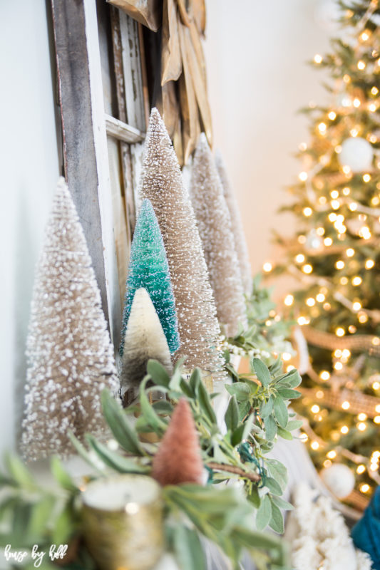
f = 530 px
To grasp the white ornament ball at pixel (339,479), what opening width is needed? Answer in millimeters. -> The white ornament ball at pixel (339,479): about 76 mm.
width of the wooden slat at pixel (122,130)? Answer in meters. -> The wooden slat at pixel (122,130): about 0.028 m.
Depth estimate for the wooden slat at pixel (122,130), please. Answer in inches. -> It's roughly 30.9 in from the lens.
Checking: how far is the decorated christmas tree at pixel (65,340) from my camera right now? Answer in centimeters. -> Maybe 53.1 cm.
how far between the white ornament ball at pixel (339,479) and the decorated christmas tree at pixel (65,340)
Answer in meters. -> Roughly 1.071 m.
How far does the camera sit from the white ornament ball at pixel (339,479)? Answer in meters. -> The camera is 1.359 m from the white ornament ball at pixel (339,479).
